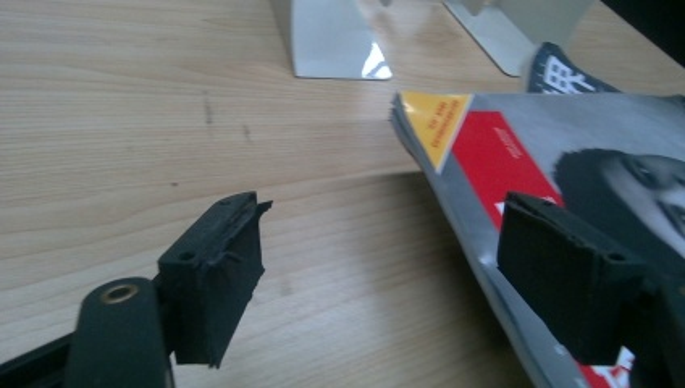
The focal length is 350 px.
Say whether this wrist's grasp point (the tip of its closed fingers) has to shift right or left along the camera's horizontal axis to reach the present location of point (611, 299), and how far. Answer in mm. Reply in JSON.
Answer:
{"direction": "right", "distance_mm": 40}

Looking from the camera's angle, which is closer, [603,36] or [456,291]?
[456,291]

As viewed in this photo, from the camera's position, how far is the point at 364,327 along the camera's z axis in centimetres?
16.8

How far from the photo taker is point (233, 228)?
81 mm

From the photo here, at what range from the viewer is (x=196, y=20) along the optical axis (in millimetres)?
264

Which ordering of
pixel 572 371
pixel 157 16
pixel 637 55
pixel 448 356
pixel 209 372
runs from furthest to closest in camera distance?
1. pixel 637 55
2. pixel 157 16
3. pixel 448 356
4. pixel 209 372
5. pixel 572 371

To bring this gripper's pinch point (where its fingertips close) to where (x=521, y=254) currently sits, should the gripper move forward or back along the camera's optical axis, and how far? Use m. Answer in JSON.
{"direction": "back", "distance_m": 0.023}

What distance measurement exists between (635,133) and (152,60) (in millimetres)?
318

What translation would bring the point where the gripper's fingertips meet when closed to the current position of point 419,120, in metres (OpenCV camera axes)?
(0.028, -0.043, 0.062)

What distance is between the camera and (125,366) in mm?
47

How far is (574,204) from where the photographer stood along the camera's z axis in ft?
0.56

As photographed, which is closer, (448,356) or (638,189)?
(448,356)

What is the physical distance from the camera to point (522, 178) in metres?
0.17

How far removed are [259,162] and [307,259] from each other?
0.213 ft

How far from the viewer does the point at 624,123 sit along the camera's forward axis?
22.8 cm

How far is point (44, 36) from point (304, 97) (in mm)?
162

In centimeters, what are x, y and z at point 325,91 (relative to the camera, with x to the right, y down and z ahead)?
(-1.2, -7.5, 25.7)

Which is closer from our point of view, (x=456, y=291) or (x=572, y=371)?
(x=572, y=371)

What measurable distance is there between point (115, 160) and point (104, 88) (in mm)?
56

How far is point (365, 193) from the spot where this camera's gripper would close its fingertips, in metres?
0.10

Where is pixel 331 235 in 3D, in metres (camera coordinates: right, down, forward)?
(-0.005, 0.023, 0.191)

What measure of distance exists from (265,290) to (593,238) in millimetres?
133

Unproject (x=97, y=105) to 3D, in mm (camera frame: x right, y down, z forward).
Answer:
(-138, -49, 196)

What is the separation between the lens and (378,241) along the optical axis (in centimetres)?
19.7

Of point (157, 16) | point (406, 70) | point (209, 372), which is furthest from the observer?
point (406, 70)

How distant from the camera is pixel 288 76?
0.836ft

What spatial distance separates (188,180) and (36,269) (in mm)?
72
